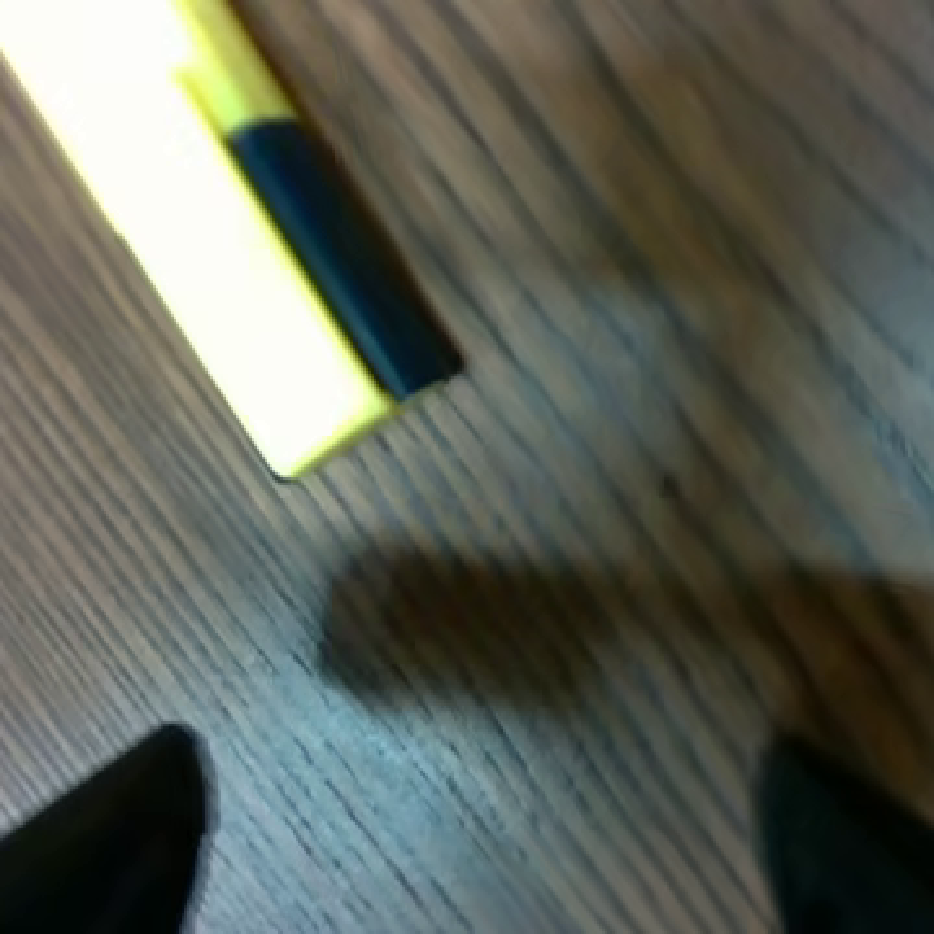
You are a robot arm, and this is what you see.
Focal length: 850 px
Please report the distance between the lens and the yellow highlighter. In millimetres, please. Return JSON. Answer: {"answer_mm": 98}
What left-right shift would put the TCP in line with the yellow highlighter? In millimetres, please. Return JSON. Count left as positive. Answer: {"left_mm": 32}
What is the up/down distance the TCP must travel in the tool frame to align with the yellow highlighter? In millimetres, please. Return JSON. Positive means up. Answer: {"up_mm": 60}
